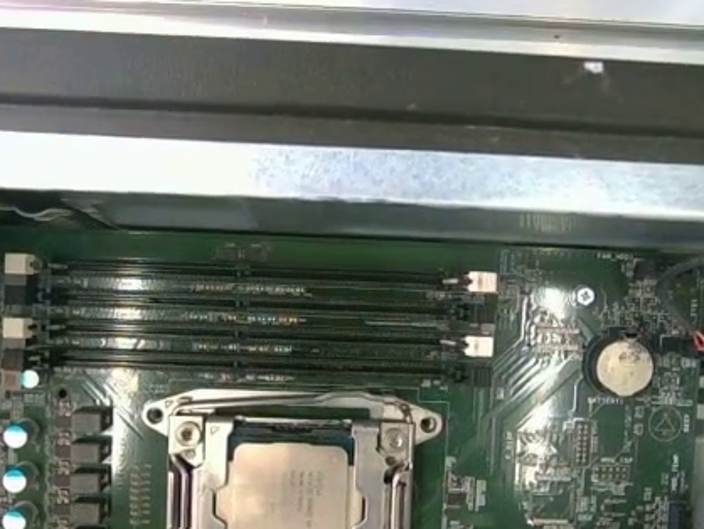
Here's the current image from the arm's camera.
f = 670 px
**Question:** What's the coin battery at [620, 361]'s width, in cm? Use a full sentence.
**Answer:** To grasp the coin battery at [620, 361], the gripper must open about 2.4 cm.

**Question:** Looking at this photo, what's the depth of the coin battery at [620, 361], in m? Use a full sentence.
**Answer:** The coin battery at [620, 361] has a depth from the camera of 0.230 m.

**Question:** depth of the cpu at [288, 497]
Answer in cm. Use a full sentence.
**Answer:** Measured from the camera, the cpu at [288, 497] is 22.6 cm away.

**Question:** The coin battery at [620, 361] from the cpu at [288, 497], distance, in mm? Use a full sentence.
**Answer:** The real-world distance between the coin battery at [620, 361] and the cpu at [288, 497] is approximately 124 mm.

